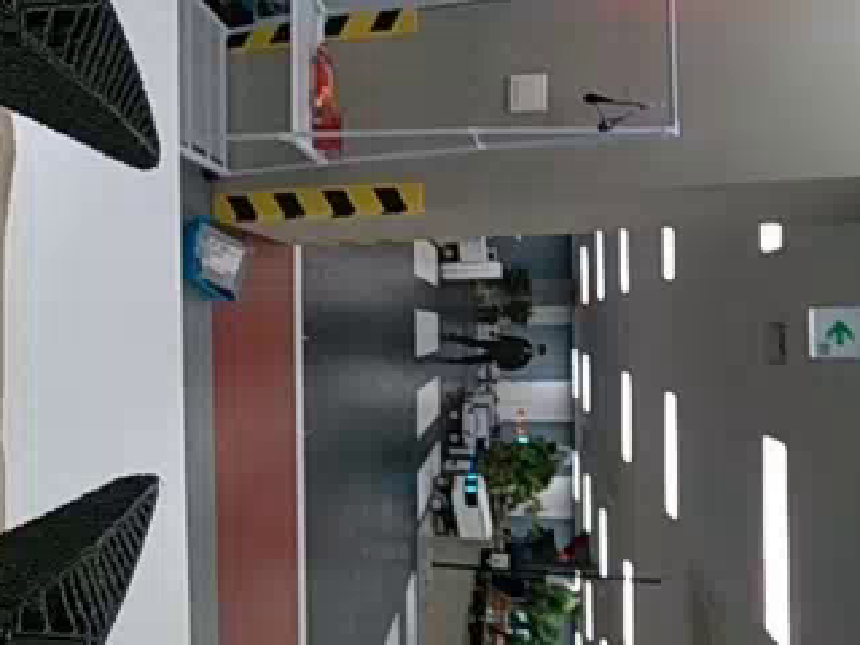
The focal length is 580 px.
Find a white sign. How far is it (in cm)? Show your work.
Pixel: (842, 342)
Endpoints: (841, 307), (841, 358)
Size in the image = 358 − 307 = 51 px
True size ≈ 22.6 cm
Depth = focal length × true size / size in the image = 580 × 22.6 / 51 = 257.0 cm
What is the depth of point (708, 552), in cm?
484.3
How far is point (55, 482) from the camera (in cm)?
39.5
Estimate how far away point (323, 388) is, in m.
3.520
